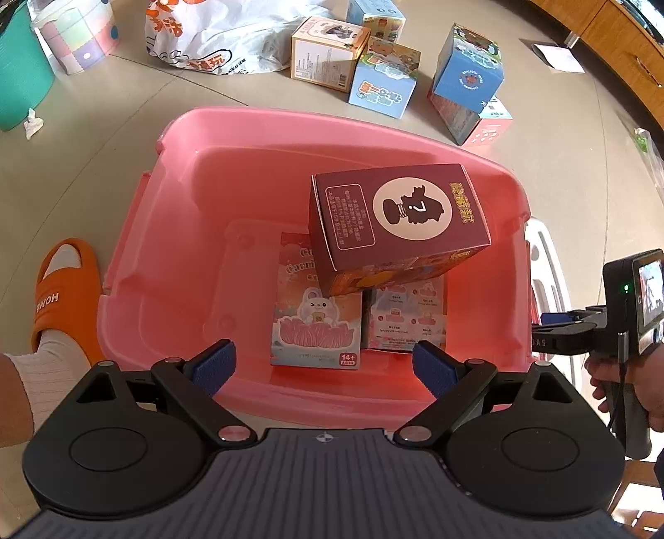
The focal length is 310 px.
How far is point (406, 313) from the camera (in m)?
0.248
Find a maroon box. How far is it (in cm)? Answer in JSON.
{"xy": [395, 225], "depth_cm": 17.5}
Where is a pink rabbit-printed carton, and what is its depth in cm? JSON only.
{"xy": [314, 330], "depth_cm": 23.8}
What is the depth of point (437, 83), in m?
0.316
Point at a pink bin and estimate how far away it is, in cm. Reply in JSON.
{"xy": [190, 279], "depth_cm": 24.9}
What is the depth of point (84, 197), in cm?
32.9
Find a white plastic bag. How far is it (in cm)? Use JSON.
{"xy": [213, 36], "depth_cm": 32.8}
